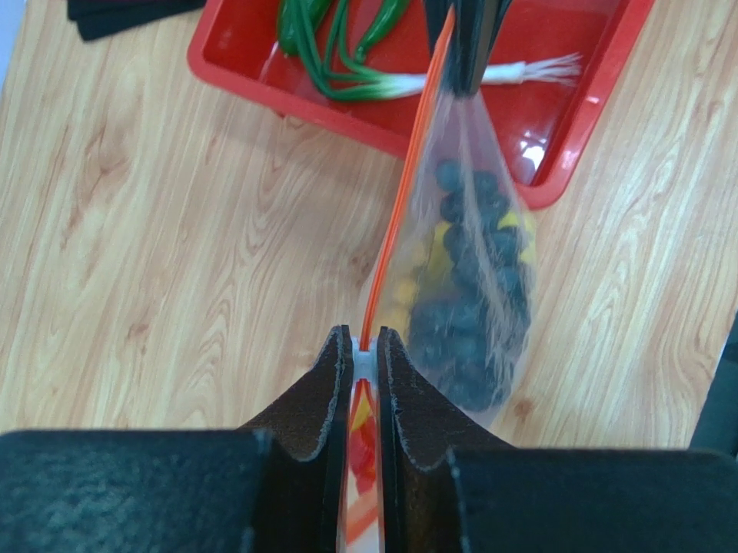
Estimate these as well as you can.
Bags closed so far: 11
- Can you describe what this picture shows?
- Dark gripper jaws hold the slider of a clear zip bag with an orange-red seal and dark round items inside, next to a container holding a spring onion and other green vegetables.
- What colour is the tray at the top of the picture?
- The tray is red.
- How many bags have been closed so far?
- So far, 11 bags have been closed.
- Tell me the distance from the viewpoint to the surface at (x=219, y=156). [m] A rough figure will do.
- Around 0.45 m.
- Work out how far the wooden worktop at (x=160, y=230) is from the camera's viewpoint. [m] A rough figure will do.
- The camera is 0.47 m from the wooden worktop at (x=160, y=230).
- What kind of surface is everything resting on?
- A light wood-grain tabletop.
